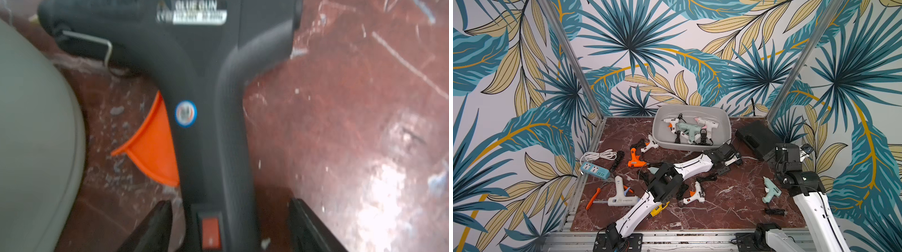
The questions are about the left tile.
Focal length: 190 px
1. Give the straight-line distance between the grey storage box seen at (13, 137) and the tool tip. Use a full sentence.
The Euclidean distance from the gripper fingertips to the grey storage box seen at (13, 137) is 97 millimeters.
